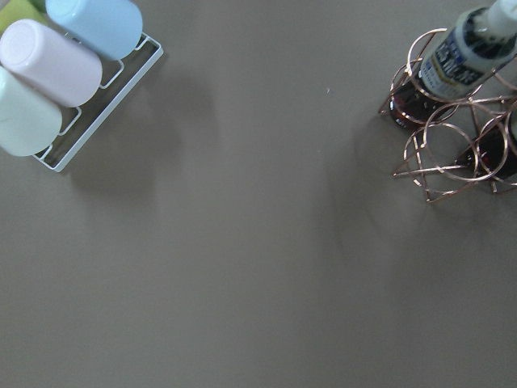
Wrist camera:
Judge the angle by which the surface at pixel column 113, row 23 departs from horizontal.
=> 68 degrees
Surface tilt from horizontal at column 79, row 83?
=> 72 degrees
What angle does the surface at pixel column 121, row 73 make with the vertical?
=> 79 degrees
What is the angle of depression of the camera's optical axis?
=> 76 degrees
